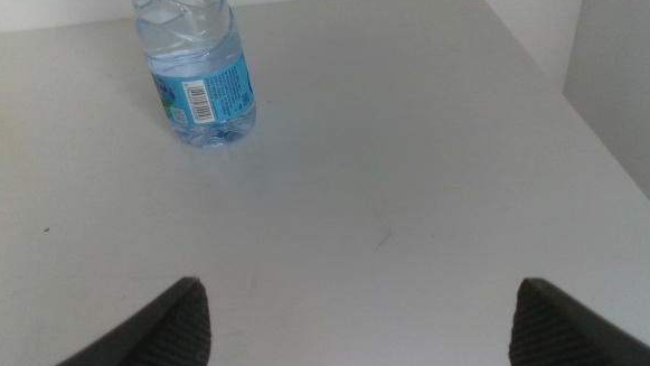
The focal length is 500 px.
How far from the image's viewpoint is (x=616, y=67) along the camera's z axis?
60.1 centimetres

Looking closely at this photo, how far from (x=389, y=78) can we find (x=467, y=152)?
124mm

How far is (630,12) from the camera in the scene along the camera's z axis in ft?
1.85

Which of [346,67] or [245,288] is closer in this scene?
[245,288]

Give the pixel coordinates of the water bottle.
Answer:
(201, 76)

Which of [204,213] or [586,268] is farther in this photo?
[204,213]

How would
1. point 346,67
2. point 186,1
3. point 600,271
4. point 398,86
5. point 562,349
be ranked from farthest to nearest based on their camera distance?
point 346,67, point 398,86, point 186,1, point 600,271, point 562,349

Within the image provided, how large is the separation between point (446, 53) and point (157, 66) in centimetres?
26.6

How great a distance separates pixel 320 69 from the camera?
46.9 cm

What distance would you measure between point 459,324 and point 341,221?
0.10 meters

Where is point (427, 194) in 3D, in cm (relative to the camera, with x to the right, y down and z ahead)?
(6.6, 0.7, 32.2)

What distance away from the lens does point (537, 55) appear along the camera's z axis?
27.95 inches

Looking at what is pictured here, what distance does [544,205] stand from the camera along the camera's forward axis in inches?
12.02

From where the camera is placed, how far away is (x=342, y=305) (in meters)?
0.26

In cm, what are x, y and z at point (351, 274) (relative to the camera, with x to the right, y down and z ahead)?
(1.5, 5.0, 27.5)

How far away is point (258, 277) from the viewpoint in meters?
0.28

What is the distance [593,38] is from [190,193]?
1.853 ft

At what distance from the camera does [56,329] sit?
0.26 m
